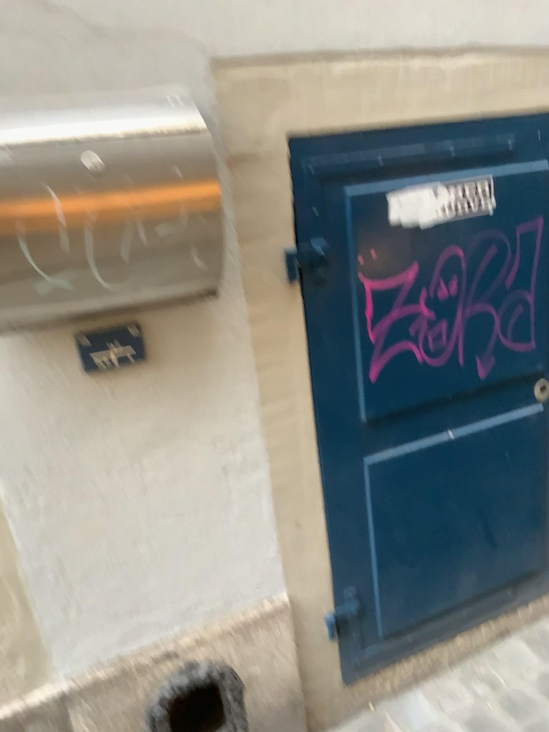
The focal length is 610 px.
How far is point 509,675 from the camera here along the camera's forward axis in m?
1.58

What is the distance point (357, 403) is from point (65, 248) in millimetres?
680

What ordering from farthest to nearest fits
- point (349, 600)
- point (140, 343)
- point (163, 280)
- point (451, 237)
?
point (349, 600)
point (451, 237)
point (140, 343)
point (163, 280)

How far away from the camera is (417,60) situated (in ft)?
3.86

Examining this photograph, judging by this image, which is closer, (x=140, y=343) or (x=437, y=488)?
(x=140, y=343)

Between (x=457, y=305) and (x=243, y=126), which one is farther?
(x=457, y=305)

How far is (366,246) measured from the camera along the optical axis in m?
1.22

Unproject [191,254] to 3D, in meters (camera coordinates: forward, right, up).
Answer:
(0.99, -0.14, 0.18)

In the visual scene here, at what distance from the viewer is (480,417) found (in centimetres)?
147

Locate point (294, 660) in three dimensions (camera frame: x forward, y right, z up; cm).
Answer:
(142, 4, -69)

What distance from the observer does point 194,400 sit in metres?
1.16

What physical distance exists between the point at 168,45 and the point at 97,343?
500 millimetres

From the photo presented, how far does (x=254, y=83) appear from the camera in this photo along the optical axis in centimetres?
106

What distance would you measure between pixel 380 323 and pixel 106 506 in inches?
25.7

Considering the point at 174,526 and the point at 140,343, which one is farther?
the point at 174,526

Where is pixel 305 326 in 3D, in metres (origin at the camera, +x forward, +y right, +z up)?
(1.22, 0.06, 0.08)

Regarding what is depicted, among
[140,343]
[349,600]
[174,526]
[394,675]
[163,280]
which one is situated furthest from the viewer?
[394,675]

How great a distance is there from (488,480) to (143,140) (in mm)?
1138

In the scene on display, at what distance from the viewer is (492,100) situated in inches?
49.9

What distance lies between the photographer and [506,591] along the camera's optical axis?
1.67m

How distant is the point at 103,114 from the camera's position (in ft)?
3.13

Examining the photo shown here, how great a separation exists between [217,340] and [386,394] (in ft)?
1.34

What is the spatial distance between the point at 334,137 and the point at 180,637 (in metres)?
1.05
